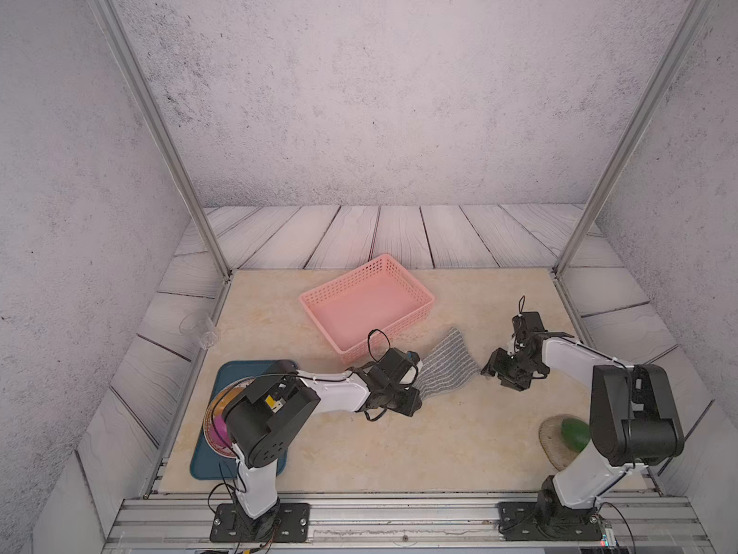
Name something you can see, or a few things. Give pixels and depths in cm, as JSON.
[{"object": "grey striped square dishcloth", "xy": [446, 361], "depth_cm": 93.0}, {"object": "front aluminium rail", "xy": [633, 522], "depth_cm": 75.7}, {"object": "patterned plate", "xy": [216, 443], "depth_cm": 81.6}, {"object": "clear plastic cup", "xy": [197, 326], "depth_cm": 104.3}, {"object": "green fruit", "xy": [574, 431], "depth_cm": 85.9}, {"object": "teal tray mat", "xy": [282, 452], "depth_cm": 51.5}]
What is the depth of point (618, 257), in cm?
98.2
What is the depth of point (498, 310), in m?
1.130
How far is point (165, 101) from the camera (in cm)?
85.6
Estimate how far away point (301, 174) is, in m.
1.006
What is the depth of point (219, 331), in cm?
106.9
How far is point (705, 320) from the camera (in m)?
0.725
